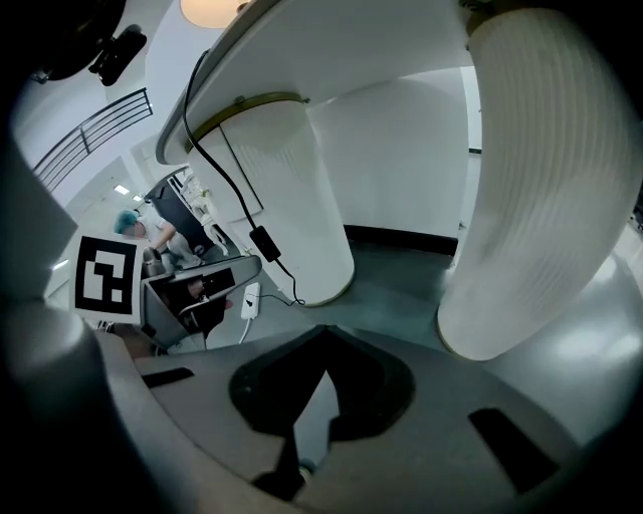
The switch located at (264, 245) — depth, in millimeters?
233mm
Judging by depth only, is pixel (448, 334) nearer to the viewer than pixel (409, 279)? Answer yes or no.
Yes
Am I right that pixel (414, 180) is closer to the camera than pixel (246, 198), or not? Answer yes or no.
No
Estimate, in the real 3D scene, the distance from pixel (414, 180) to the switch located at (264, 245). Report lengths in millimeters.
610mm
